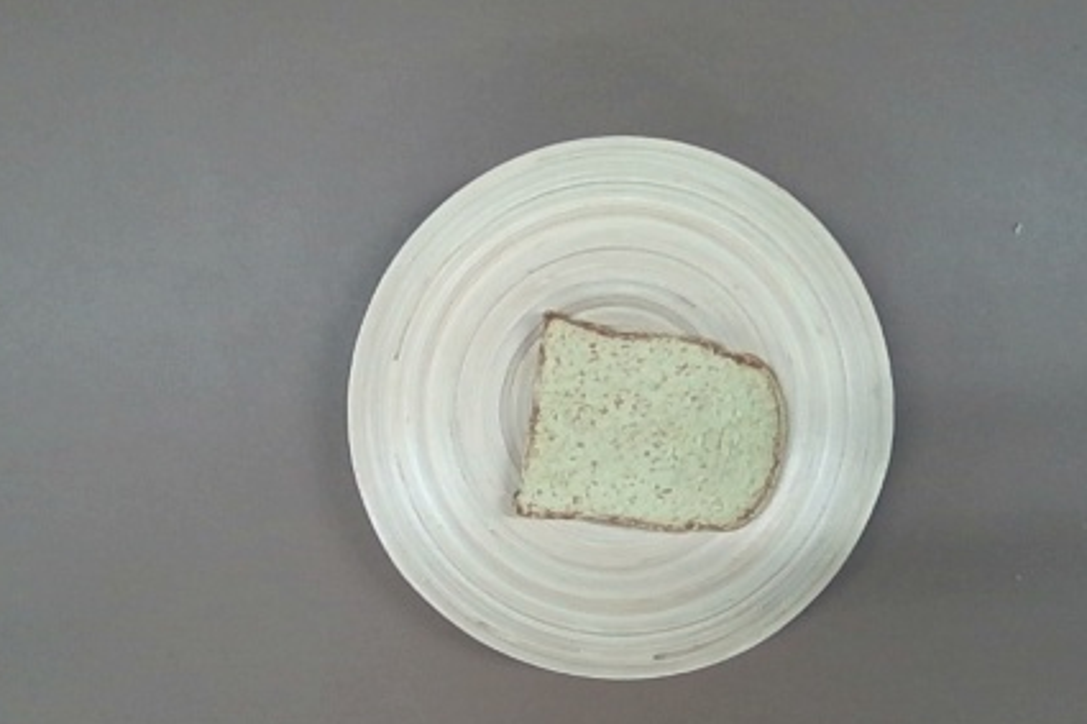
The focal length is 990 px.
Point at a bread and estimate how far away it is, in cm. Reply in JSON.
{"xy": [658, 431], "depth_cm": 56.6}
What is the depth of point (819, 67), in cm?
56.4
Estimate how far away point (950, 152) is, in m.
0.57
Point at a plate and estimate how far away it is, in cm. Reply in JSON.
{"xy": [645, 236], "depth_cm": 55.7}
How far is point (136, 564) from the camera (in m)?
0.61
